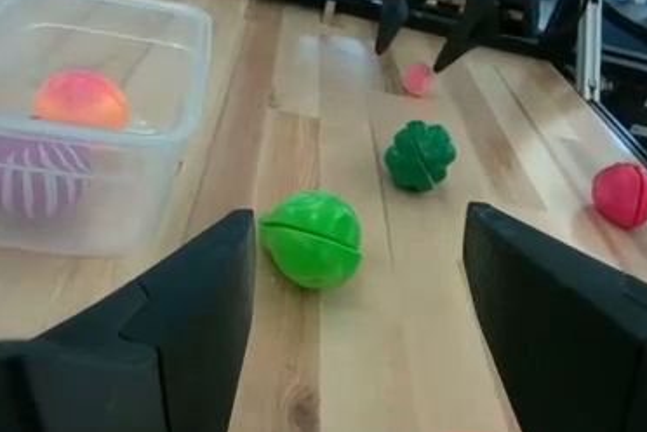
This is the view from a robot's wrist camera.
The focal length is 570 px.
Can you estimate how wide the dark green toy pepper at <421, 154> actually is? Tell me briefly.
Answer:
Around 0.042 m, I'd say.
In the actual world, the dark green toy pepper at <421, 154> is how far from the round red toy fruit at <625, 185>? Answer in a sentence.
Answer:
I'd say 0.167 m.
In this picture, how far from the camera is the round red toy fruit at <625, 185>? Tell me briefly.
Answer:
0.423 m, roughly.
